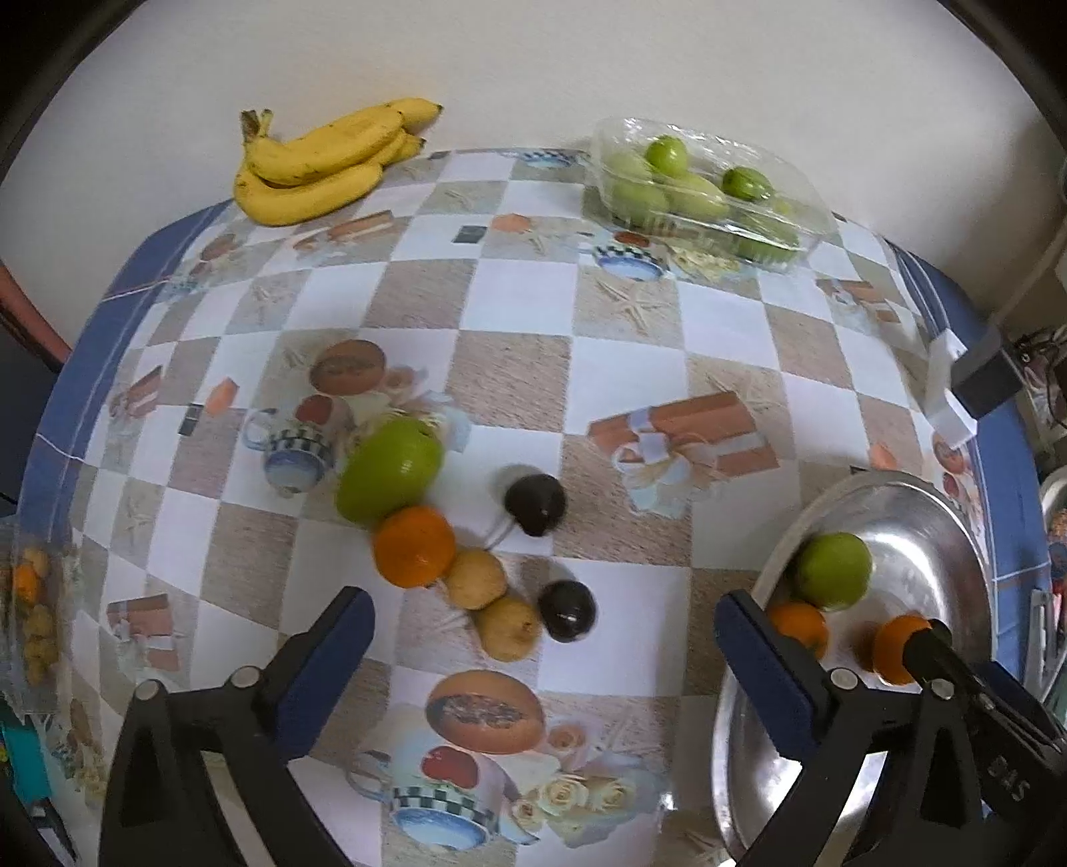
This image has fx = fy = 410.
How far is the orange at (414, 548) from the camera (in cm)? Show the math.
Real size: about 3.2 cm
Edge pixels: (396, 512), (431, 582)
Apparent size = sqrt((431 - 396)^2 + (582 - 512)^2) = 78 px
Depth = focal length * real size / apparent size = 410 * 3.2 / 78 = 16.8 cm
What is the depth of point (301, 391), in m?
0.216
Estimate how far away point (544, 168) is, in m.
0.303
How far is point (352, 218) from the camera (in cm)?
28.1
